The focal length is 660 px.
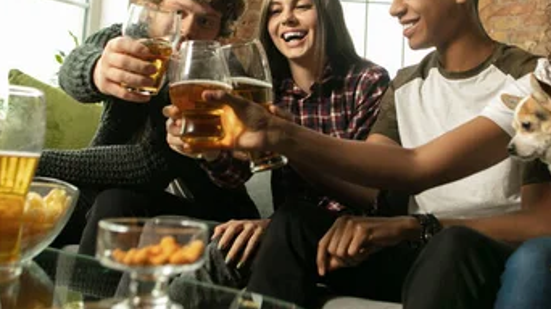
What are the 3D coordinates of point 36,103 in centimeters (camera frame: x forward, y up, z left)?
(92, 7, 32)

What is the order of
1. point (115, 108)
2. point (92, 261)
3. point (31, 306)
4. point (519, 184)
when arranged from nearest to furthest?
point (31, 306) → point (92, 261) → point (519, 184) → point (115, 108)

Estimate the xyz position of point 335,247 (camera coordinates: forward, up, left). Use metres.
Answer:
(1.15, -0.16, -0.10)

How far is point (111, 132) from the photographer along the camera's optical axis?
5.88 feet

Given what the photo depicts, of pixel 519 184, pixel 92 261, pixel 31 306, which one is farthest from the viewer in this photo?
pixel 519 184

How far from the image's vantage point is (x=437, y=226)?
1.28 m

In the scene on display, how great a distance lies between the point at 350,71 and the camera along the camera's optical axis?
1.81 meters

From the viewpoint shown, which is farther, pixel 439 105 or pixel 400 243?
pixel 439 105

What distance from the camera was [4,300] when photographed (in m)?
0.81

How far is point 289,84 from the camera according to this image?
1.87 metres

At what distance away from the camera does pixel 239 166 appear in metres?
1.35

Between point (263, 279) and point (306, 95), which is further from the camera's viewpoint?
point (306, 95)

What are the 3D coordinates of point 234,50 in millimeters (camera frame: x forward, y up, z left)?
(1003, 157, 61)

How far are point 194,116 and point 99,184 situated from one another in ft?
2.70

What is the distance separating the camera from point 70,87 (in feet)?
5.48

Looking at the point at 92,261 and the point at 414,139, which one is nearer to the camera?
the point at 92,261

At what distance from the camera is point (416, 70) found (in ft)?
5.36

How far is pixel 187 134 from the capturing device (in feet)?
3.23

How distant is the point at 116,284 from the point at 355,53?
112 cm

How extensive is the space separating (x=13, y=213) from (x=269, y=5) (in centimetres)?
114

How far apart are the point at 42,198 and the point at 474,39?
3.50ft

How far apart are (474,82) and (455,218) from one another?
0.32 metres

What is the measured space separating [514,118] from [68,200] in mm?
711
